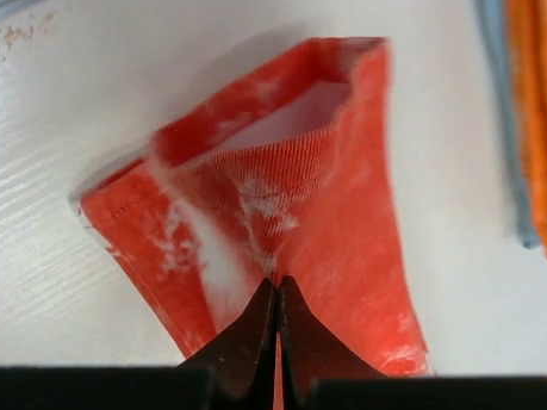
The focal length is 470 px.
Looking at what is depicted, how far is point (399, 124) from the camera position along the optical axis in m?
0.28

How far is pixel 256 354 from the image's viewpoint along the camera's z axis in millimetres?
85

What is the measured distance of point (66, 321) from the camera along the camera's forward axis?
8.97 inches

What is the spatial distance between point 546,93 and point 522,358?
0.958ft

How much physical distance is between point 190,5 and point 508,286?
1.122 ft

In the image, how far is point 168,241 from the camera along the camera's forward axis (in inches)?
9.03

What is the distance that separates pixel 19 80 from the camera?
19.0cm

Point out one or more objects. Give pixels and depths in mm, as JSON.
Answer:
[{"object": "open cuff", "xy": [297, 107], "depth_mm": 219}]

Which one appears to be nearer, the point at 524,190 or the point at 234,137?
the point at 234,137

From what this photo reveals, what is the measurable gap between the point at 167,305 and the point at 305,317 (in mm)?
151

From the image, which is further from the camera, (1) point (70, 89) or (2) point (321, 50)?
(2) point (321, 50)

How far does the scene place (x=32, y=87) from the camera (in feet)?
0.63

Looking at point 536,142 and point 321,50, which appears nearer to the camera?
point 321,50

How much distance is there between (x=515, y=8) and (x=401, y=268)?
16.6 cm

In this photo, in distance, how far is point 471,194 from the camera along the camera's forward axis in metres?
0.34

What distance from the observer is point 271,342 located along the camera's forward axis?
9.3 centimetres

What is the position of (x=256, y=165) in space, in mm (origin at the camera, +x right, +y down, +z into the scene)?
(-6, -14, 162)

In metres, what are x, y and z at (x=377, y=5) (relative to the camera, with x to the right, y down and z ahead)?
(0.056, -0.107, 0.254)
